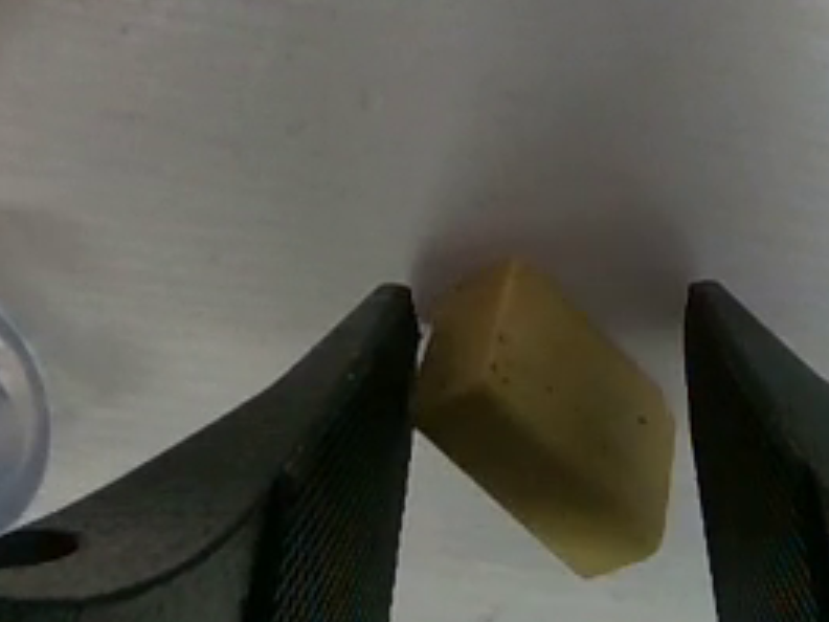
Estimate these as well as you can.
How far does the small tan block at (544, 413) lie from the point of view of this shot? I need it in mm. The small tan block at (544, 413) appears at a camera distance of 135 mm.
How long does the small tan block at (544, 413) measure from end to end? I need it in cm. The length of the small tan block at (544, 413) is about 4 cm.
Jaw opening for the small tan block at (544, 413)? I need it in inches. For the small tan block at (544, 413), the width is 1 in.
